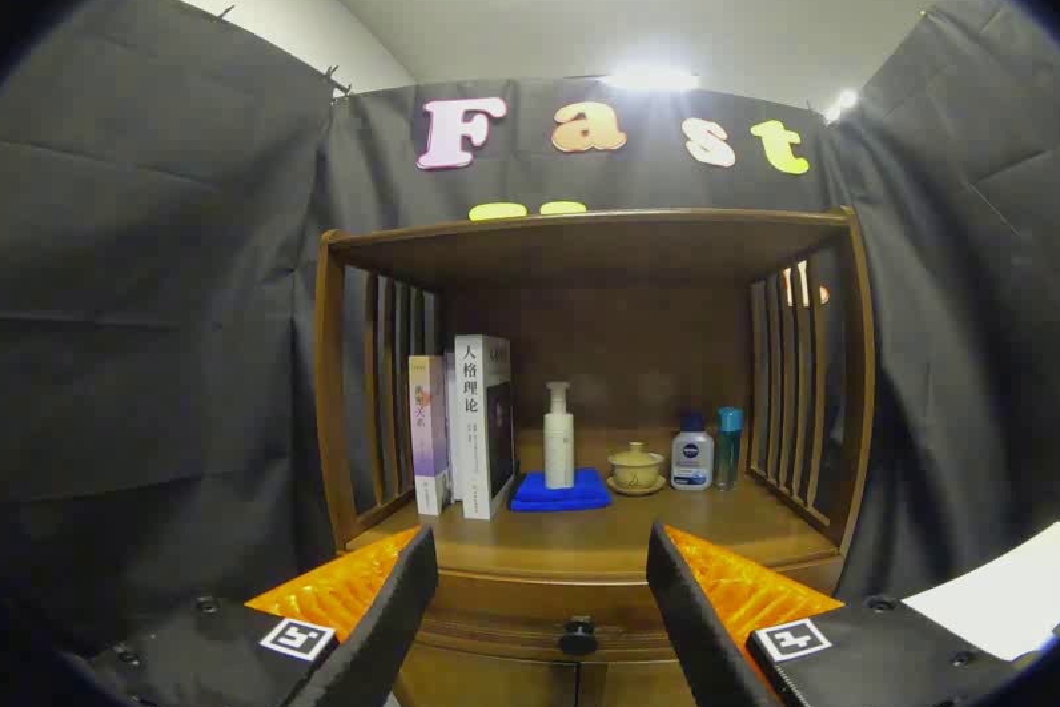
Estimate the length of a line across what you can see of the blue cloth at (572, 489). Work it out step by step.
Real span ~ 12.8 cm
Edge pixels: (513, 495), (605, 486)
Apparent span = sqrt((605 - 513)**2 + (495 - 486)**2) = 92 px
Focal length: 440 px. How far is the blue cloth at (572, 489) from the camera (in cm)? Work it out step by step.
Distance from the camera = focal length * real span / apparent span = 440 * 12.8 / 92 = 61.2 cm
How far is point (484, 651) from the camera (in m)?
0.356
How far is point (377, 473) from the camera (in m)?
0.506
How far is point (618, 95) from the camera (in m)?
1.332
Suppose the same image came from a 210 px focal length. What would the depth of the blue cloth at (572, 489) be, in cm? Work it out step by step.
Distance from the camera = focal length * real span / apparent span = 210 * 12.8 / 92 = 29.2 cm
